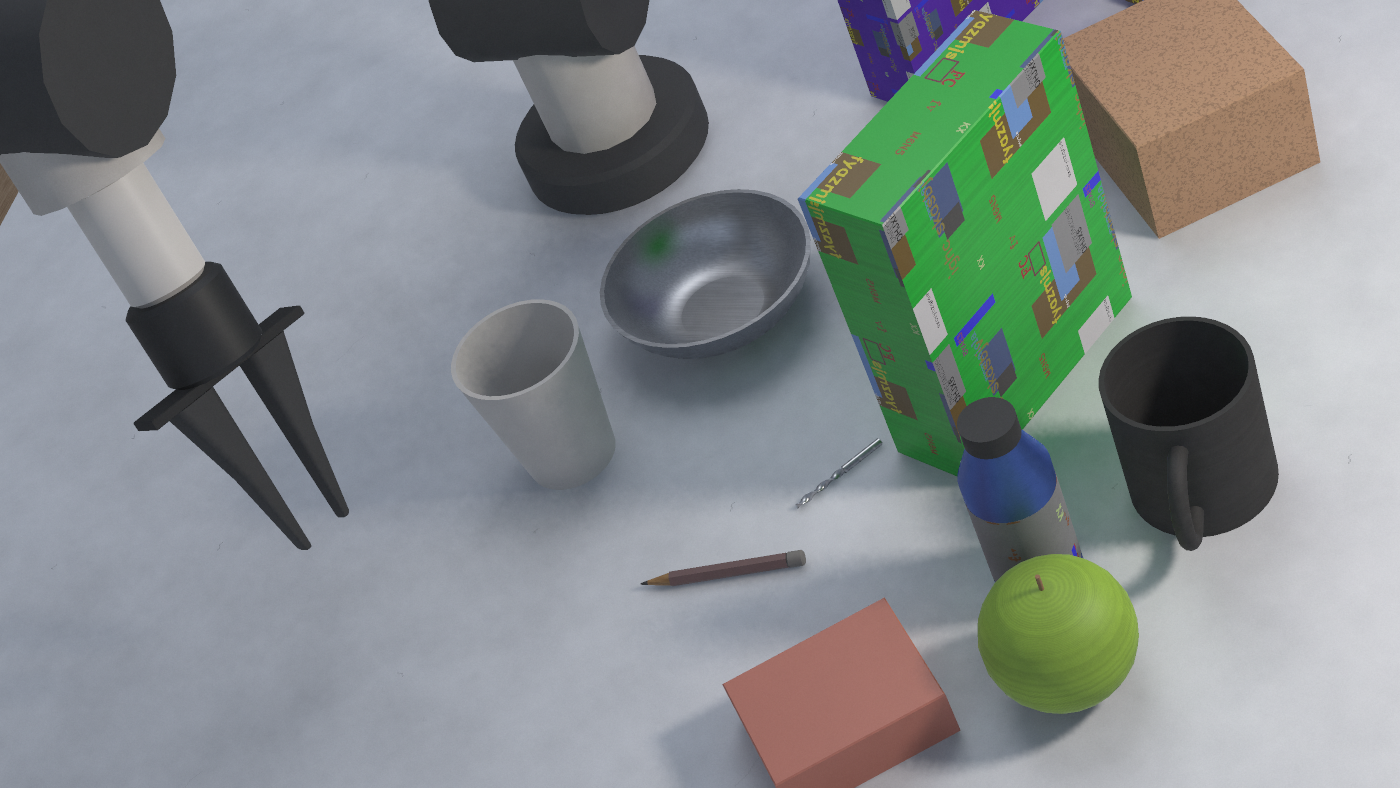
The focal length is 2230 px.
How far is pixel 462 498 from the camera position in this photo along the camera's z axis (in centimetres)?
138.8

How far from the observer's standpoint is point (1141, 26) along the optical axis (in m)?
1.366

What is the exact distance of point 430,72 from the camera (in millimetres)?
1725

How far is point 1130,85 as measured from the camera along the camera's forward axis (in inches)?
52.45

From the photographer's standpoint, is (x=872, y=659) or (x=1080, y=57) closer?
(x=872, y=659)

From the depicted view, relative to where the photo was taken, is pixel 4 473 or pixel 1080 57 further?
pixel 4 473

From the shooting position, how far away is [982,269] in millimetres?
1196

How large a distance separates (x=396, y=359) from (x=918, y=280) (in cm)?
46.9

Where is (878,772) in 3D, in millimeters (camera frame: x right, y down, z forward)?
(91, 194, 1145)

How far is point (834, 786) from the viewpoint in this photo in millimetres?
1139

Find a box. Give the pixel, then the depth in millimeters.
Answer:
(1191, 107), 1302 millimeters

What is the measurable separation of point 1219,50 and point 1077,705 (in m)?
0.440

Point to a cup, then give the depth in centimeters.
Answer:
[548, 412], 130.6 centimeters

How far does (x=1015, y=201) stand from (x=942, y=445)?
146 millimetres

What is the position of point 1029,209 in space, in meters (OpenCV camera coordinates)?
(0.179, -0.100, 1.211)

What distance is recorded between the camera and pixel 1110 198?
1382 mm

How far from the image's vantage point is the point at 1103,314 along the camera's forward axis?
130.0 centimetres

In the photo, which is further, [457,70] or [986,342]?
[457,70]

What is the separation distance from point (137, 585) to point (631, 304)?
0.364 metres
